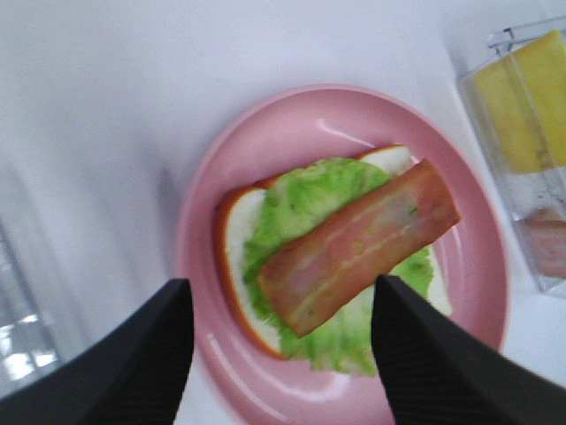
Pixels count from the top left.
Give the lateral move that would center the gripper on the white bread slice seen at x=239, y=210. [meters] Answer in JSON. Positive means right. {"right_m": -0.020}
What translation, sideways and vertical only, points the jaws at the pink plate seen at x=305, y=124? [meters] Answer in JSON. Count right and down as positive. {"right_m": 0.017, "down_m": -0.018}
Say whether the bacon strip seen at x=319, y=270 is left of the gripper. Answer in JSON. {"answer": false}
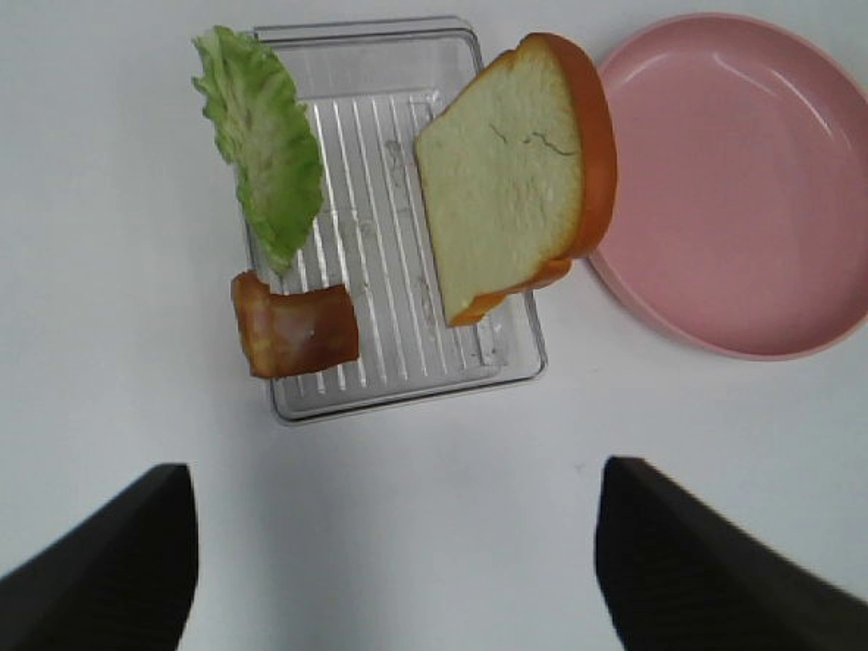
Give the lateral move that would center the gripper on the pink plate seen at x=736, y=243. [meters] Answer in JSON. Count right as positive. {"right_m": 0.207}
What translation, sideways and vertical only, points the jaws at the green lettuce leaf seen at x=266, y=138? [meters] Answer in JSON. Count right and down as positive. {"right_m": -0.062, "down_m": -0.027}
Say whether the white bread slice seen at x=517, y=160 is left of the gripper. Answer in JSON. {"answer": false}
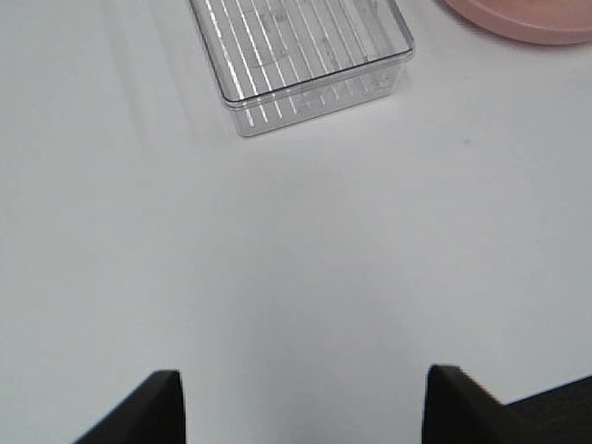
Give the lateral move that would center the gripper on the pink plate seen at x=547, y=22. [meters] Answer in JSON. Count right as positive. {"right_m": 0.189}
